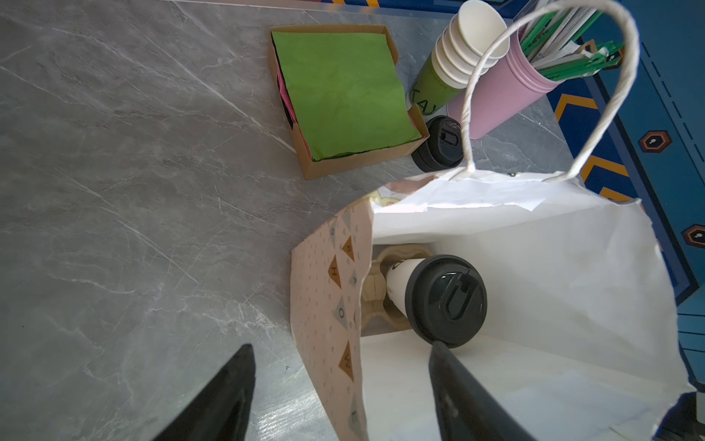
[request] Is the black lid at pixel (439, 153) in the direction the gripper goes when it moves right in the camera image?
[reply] yes
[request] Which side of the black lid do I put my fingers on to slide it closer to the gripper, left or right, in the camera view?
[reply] right
